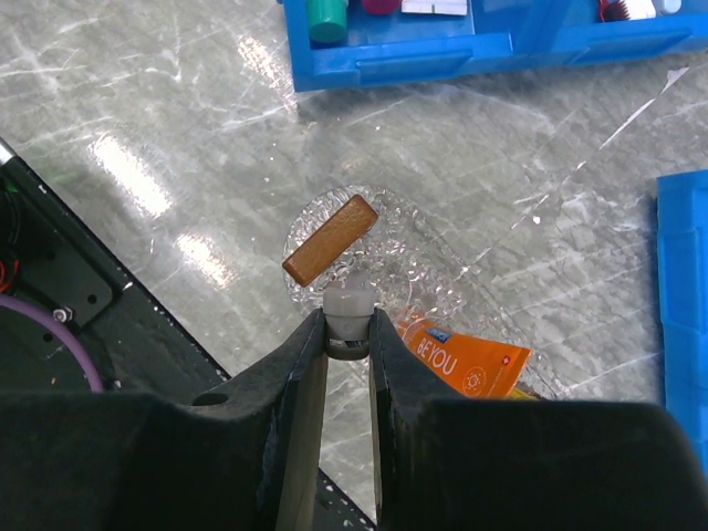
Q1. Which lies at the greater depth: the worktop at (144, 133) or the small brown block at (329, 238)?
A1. The more distant is the worktop.

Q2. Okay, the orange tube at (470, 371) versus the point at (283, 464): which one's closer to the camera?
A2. I'd say the point at (283, 464).

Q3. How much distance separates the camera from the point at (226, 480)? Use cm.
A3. I'd say 5.0cm.

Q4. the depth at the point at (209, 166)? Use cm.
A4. It's roughly 31.2cm from the lens.

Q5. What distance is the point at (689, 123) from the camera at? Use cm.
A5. Approximately 34.9cm.

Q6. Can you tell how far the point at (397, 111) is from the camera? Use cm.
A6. Approximately 32.3cm.

